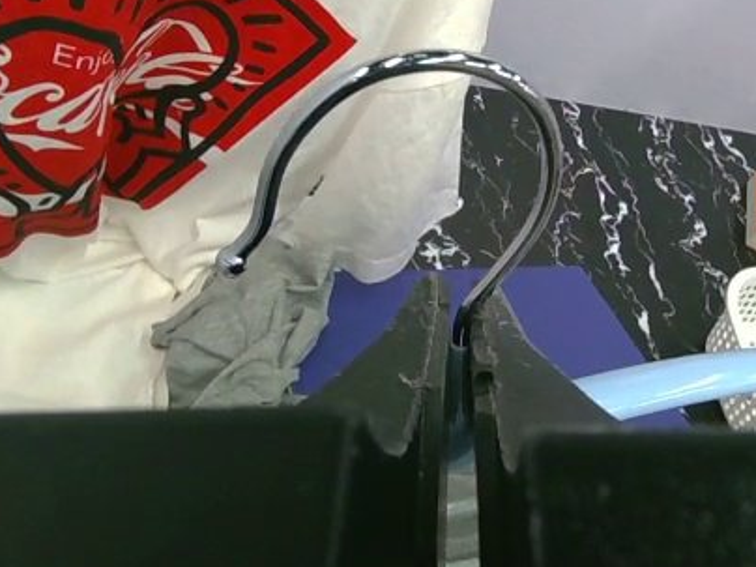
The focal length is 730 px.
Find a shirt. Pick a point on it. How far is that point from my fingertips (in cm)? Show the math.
Where the fingertips would meet: pixel (466, 298), depth ≈ 14.9 cm
Shirt: pixel (240, 337), depth ≈ 50.4 cm
Ahead = object depth − fingertip depth = 50.4 − 14.9 = 35.5 cm
Right of the fingertips ≈ -16.1 cm
Down from the fingertips ≈ 7.4 cm
Straight-line distance = √(ahead² + right² + down²) = √(35.5² + (-16.1)² + 7.4²) = 39.7 cm
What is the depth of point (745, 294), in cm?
74.0
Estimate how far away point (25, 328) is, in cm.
52.3
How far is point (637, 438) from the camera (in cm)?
3.4
